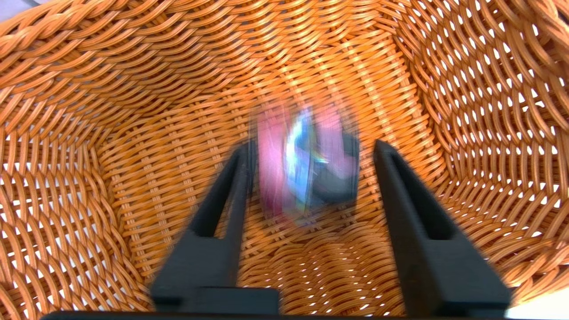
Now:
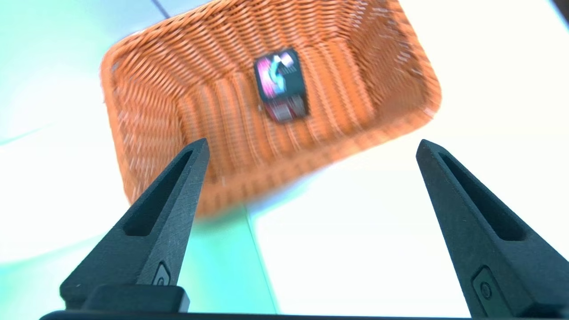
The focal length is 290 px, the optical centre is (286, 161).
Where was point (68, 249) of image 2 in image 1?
out of view
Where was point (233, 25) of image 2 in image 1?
[189, 19]
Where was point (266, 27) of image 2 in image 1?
[253, 18]
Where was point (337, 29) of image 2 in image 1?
[375, 16]
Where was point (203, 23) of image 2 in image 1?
[121, 17]
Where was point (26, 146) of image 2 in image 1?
out of view
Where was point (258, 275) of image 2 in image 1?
out of view
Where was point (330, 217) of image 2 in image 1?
out of view
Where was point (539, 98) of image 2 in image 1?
out of view
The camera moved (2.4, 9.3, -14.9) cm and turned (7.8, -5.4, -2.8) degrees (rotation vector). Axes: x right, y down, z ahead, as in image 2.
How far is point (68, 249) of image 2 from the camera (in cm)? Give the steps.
Match in image 1: out of view, so can't triangulate
Depth by eye ~ 35.5 cm
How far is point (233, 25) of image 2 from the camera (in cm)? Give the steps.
Match in image 1: (189, 19)
Lens distortion: small
Without the rotation = (189, 19) rotated by (-7.8, 5.4, 2.8) degrees = (228, 64)
Disparity in y = 64 - 25 = 39 px
Pixels from centre = 64 - 161 = -97 px
Depth = (focal length * move down - pixels from centre * move ahead) / disparity = (290 * 9.3 - (-97) * (-14.9)) / 39 = (2697 - 1445.3) / 39 = 1251.7 / 39 = 32.1 cm
